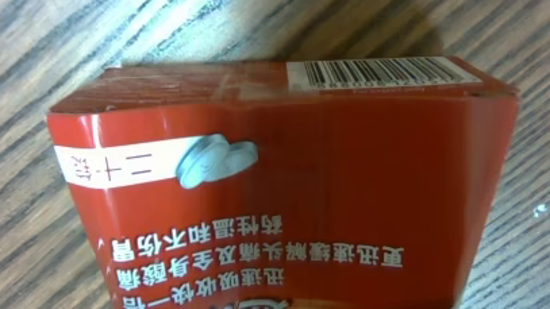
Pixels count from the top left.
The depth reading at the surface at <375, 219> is 6.2 centimeters.
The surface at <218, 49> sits 9.1 centimeters from the camera.
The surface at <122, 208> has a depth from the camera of 6.1 centimeters.
